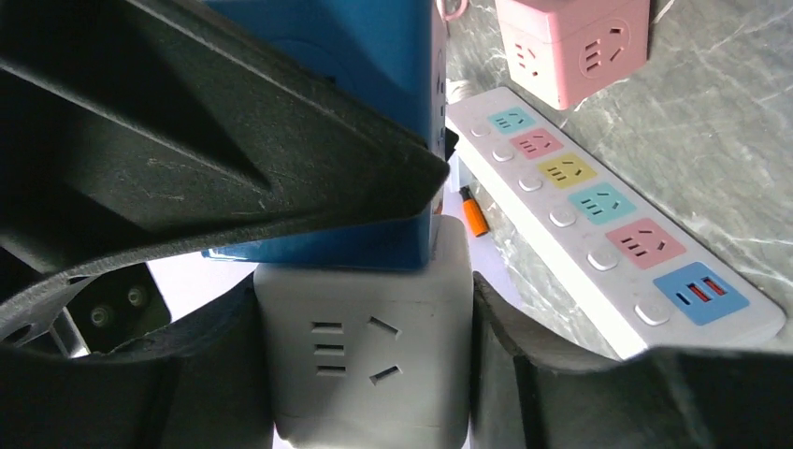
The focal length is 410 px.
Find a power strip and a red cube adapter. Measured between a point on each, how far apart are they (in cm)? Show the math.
Power strip: pixel (662, 296), depth ≈ 22.8 cm
Red cube adapter: pixel (573, 39), depth ≈ 20.7 cm
Offset across the image ≈ 14.9 cm
Depth offset = 22.8 - 20.7 = 2.1 cm
Total distance = sqrt(offset across the image^2 + depth offset^2) = sqrt(14.9^2 + 2.1^2) = 15.0 cm
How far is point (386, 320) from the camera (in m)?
0.096
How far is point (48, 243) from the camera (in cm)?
8.6
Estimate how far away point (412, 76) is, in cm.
8.1
